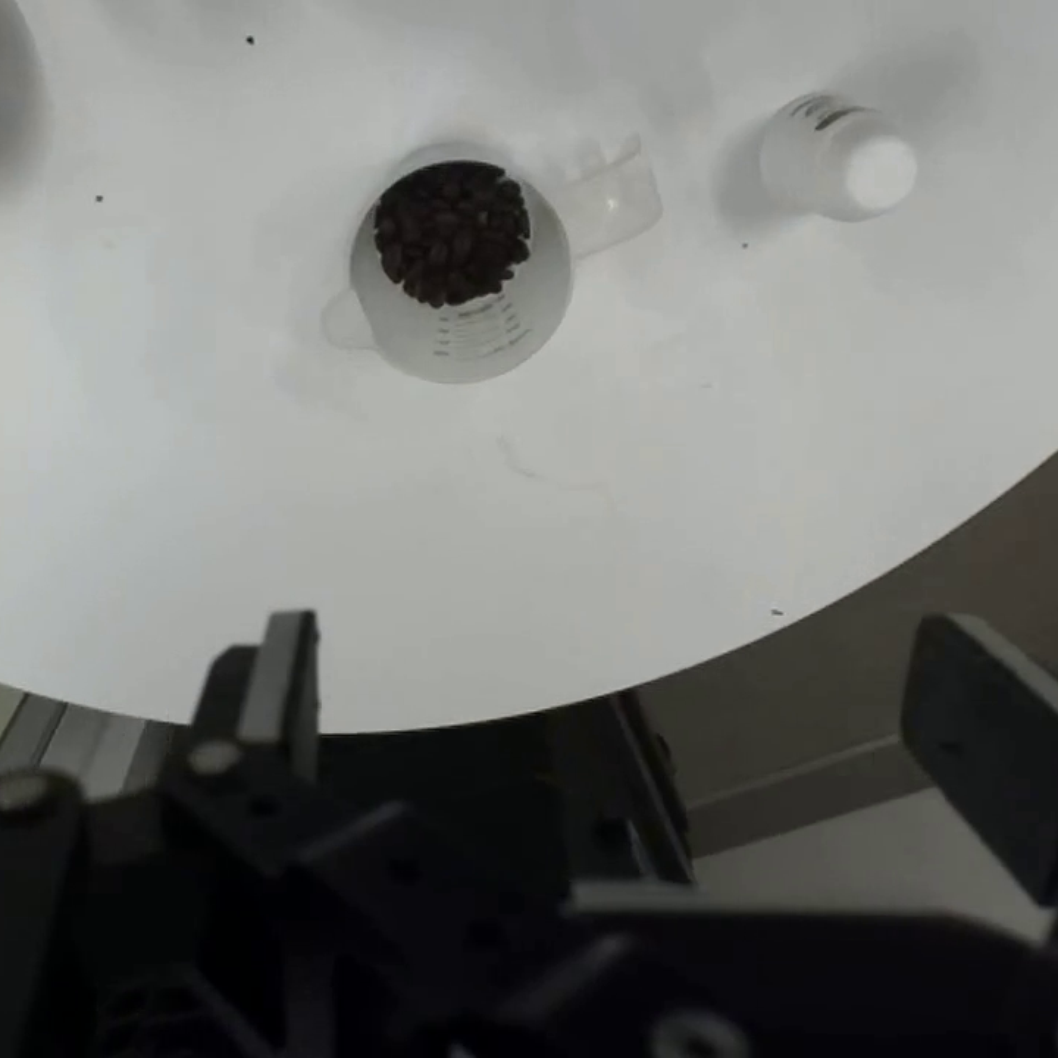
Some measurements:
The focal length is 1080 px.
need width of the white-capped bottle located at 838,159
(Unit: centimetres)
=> 4.5 cm.
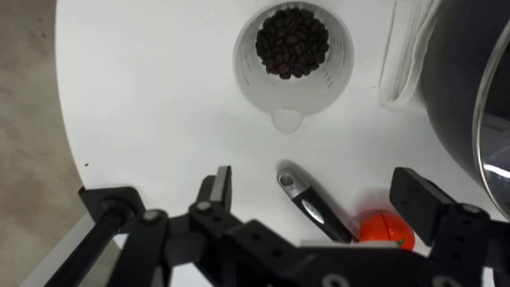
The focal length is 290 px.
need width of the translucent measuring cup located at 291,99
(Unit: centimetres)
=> 11.4 cm.
